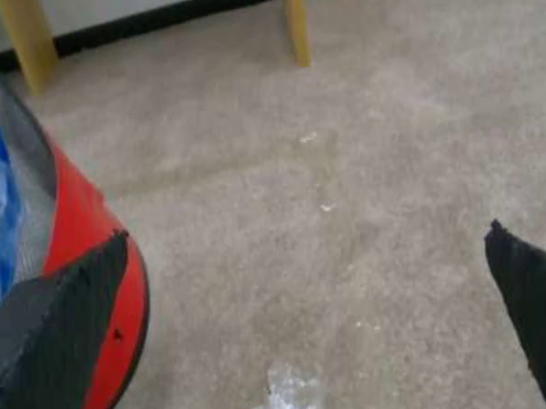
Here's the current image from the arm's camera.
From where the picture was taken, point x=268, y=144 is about 831 mm away.
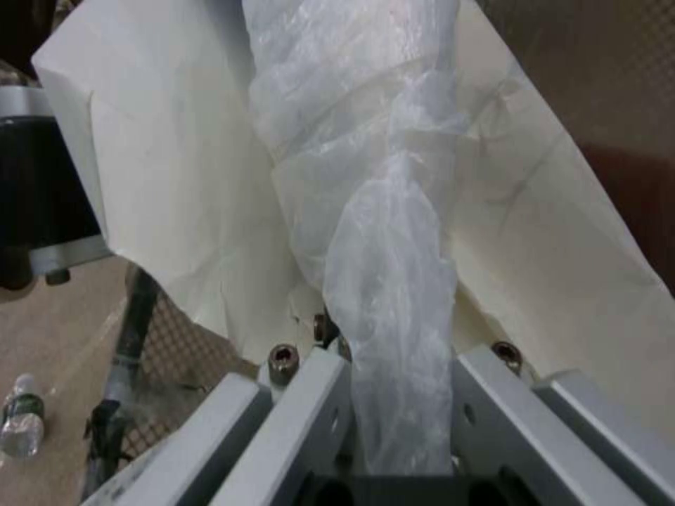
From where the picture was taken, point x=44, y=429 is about 623 mm away.
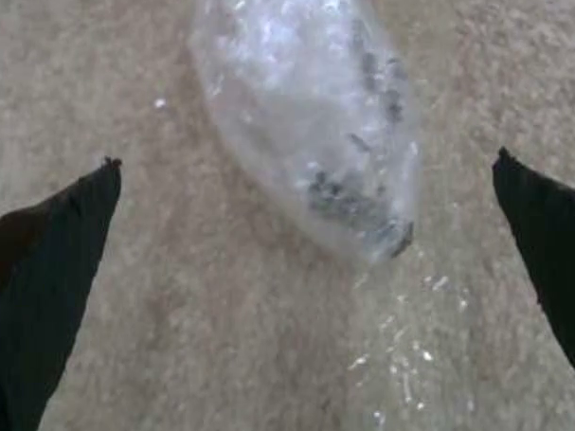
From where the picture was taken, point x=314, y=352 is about 162 mm away.
